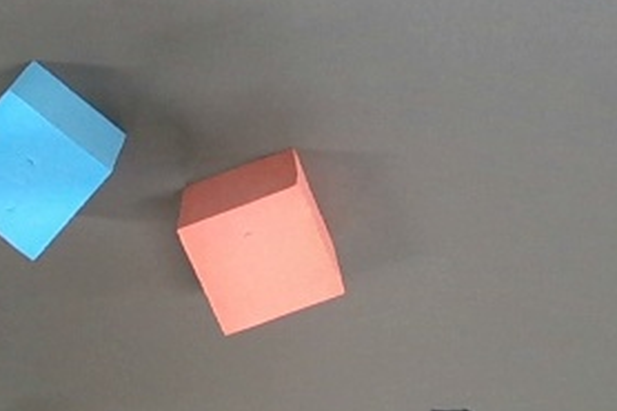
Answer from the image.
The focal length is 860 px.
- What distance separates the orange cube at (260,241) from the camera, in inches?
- 15.9 inches.
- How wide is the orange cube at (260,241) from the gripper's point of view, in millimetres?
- 66 millimetres.
